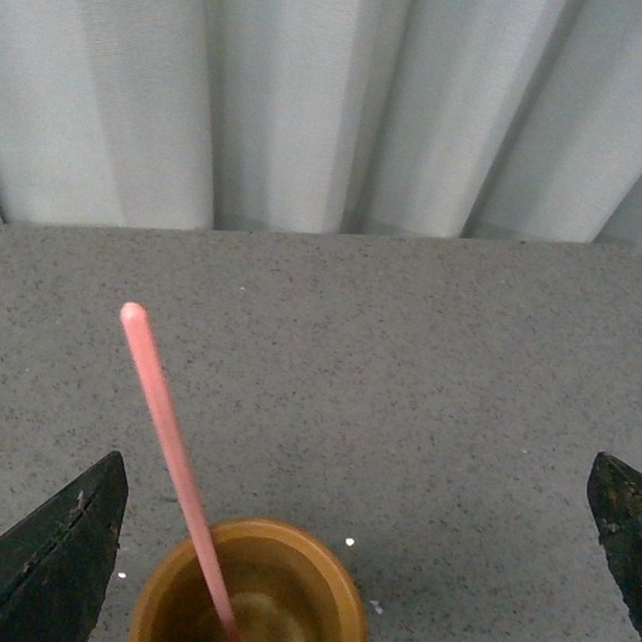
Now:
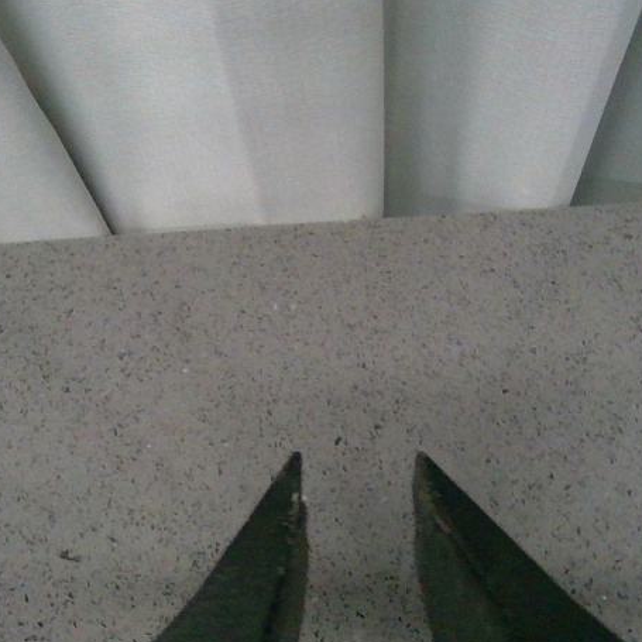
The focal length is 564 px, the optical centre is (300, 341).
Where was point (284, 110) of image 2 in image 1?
[140, 150]
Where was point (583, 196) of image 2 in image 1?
[351, 230]
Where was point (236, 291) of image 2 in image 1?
[99, 270]
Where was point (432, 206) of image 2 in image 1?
[248, 226]
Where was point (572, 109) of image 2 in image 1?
[325, 171]
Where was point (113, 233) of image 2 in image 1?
[5, 221]
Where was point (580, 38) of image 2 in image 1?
[323, 131]
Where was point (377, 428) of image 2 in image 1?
[189, 362]
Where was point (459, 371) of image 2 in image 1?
[247, 330]
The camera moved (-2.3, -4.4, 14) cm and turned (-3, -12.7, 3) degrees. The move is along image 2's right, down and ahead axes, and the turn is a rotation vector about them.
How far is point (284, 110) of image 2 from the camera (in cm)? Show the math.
In image 1: (140, 150)
Lens distortion: small
With the camera's turn undone = (140, 150) rotated by (3, 12.7, -3) degrees = (257, 130)
Shift in x = 257 - 284 = -27 px
Pixels from centre = 257 - 300 = -43 px
Depth = (focal length * move right - pixels from centre * move ahead) / shift = (564 * (-2.3) - (-43) * 14) / (-27) = (-1297.2 - (-602)) / (-27) = -695.2 / (-27) = 25.7 cm
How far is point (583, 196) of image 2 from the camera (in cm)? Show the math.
In image 1: (351, 230)
Lens distortion: small
With the camera's turn undone = (351, 230) rotated by (3, 12.7, -3) degrees = (476, 187)
Shift in x = 476 - 583 = -107 px
Pixels from centre = 476 - 300 = 176 px
Depth = (focal length * move right - pixels from centre * move ahead) / shift = (564 * (-2.3) - 176 * 14) / (-107) = (-1297.2 - 2464) / (-107) = -3761.2 / (-107) = 35.2 cm
